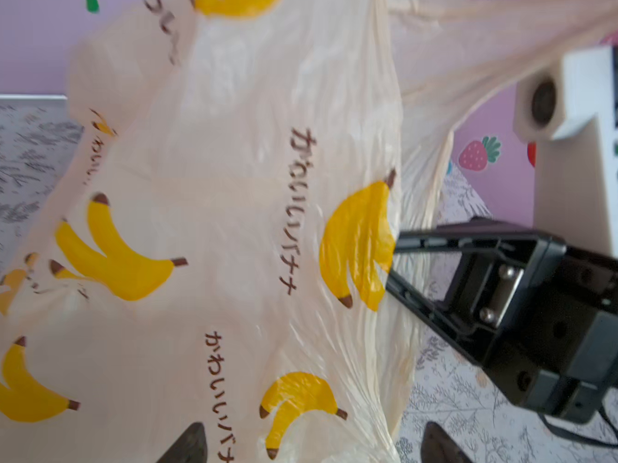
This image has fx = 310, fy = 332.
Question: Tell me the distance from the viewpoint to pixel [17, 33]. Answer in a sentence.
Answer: In this image, the depth of pixel [17, 33] is roughly 375 millimetres.

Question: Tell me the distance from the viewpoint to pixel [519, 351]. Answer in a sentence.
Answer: In this image, the depth of pixel [519, 351] is roughly 130 millimetres.

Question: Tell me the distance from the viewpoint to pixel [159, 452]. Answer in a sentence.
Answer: In this image, the depth of pixel [159, 452] is roughly 152 millimetres.

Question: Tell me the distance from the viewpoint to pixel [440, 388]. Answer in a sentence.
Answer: In this image, the depth of pixel [440, 388] is roughly 367 millimetres.

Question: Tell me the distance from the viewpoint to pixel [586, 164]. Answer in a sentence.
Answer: In this image, the depth of pixel [586, 164] is roughly 133 millimetres.

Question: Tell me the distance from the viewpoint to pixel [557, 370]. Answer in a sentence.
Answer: In this image, the depth of pixel [557, 370] is roughly 117 millimetres.

